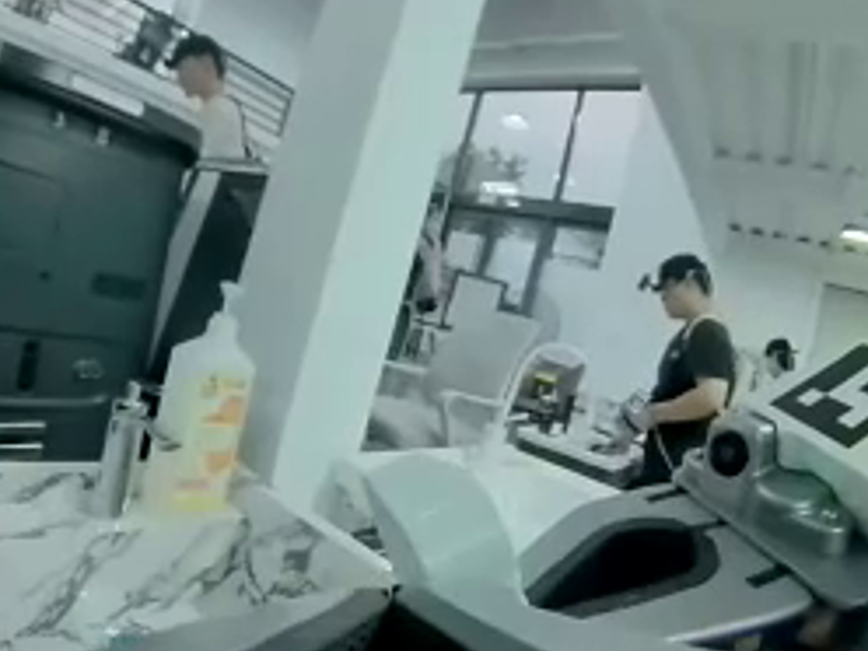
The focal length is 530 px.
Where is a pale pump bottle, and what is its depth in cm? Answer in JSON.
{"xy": [211, 379], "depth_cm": 61.9}
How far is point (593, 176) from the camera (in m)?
5.649
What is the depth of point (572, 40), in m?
4.750
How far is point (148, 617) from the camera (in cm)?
59.0
